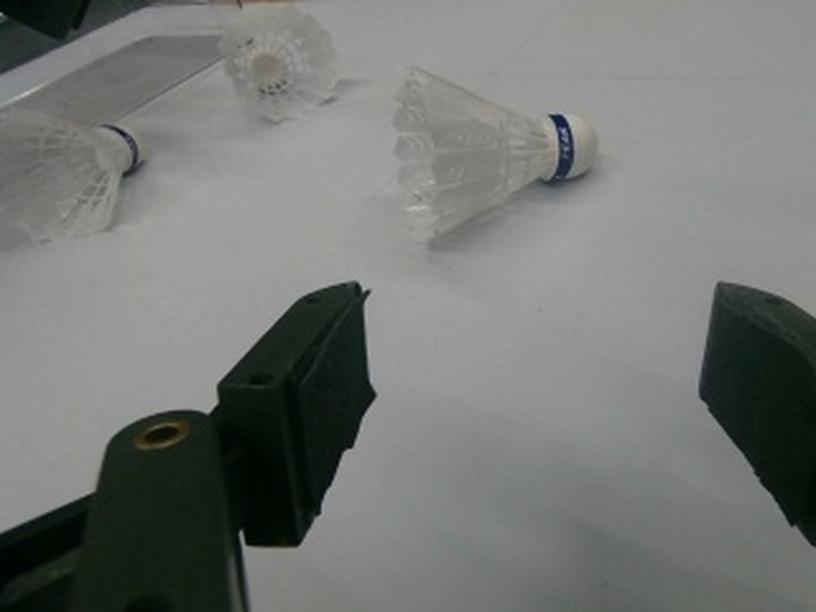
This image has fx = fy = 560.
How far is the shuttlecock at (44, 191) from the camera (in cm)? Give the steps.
True span: about 6.1 cm
Endpoints: (36, 238), (57, 118)
Span in pixels = sqrt((57 - 36)^2 + (238 - 118)^2) = 122 px
Depth = focal length * true span / span in pixels = 560 * 6.1 / 122 = 28.0 cm
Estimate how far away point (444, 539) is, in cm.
13.2
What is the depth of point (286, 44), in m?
0.320
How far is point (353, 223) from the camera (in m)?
0.236
